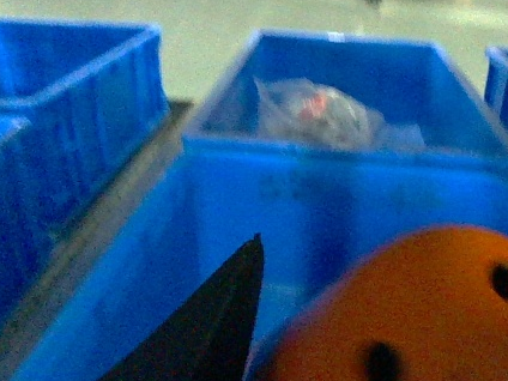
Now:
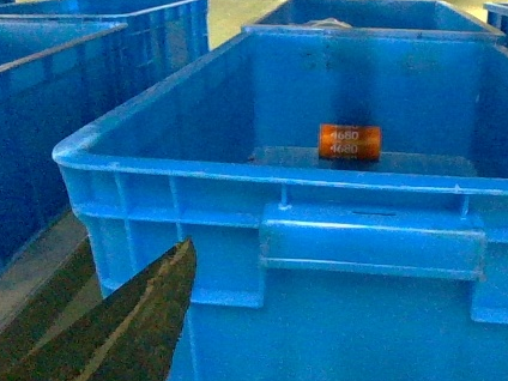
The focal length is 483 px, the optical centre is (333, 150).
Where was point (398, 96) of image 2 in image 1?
[384, 235]
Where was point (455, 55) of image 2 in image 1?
[461, 191]
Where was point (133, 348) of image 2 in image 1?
on the gripper
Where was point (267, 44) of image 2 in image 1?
[216, 168]
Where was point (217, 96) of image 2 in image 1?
[129, 305]
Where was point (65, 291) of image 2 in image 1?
out of view
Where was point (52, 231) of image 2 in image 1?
out of view
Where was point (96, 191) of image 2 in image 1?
out of view
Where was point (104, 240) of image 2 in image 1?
out of view
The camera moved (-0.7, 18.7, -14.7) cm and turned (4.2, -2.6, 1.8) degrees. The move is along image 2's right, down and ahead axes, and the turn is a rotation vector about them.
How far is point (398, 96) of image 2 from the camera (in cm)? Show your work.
In image 1: (384, 235)
Lens distortion: small
Without the rotation = (384, 235) rotated by (-4.2, 2.6, -1.8) degrees = (411, 271)
Shift in y = 271 − 96 = 175 px
Pixels from centre = 271 − 150 = 121 px
Depth = (focal length × move down − pixels from centre × move ahead) / shift = (483 × 18.7 − 121 × (-14.7)) / 175 = (9032.1 − (-1778.7)) / 175 = 10810.8 / 175 = 61.8 cm
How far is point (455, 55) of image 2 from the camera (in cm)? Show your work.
In image 1: (461, 191)
Lens distortion: small
Without the rotation = (461, 191) rotated by (-4.2, 2.6, -1.8) degrees = (488, 223)
Shift in y = 223 − 55 = 168 px
Pixels from centre = 223 − 150 = 73 px
Depth = (focal length × move down − pixels from centre × move ahead) / shift = (483 × 18.7 − 73 × (-14.7)) / 168 = (9032.1 − (-1073.1)) / 168 = 10105.2 / 168 = 60.2 cm
